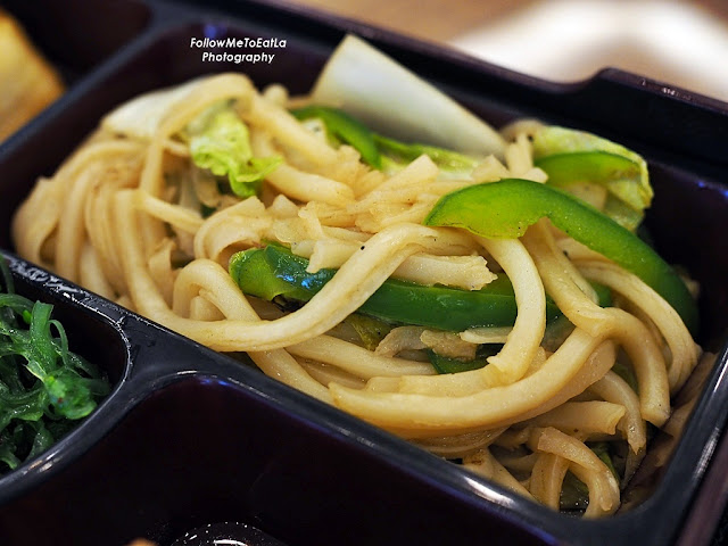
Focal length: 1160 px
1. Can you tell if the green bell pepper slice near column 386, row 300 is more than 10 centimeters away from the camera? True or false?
True.
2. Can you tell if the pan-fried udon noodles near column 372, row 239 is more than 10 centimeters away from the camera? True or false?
True.
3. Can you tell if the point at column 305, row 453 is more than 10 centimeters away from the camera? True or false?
True.
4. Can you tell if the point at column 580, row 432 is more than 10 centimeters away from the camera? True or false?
True.
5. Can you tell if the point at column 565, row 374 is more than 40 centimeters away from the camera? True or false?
False.
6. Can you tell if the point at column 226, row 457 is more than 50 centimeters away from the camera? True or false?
False.
